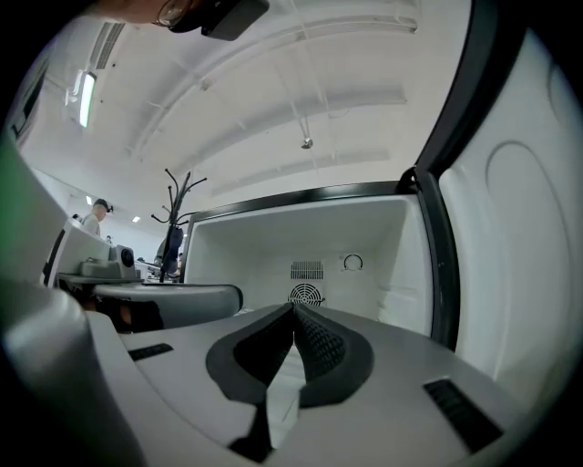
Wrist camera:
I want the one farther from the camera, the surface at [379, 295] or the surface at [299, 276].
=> The surface at [299, 276].
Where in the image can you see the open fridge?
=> [273, 239]
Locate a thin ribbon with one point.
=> I can't spot any thin ribbon.
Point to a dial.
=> [353, 263]
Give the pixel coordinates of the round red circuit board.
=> I can't see the round red circuit board here.
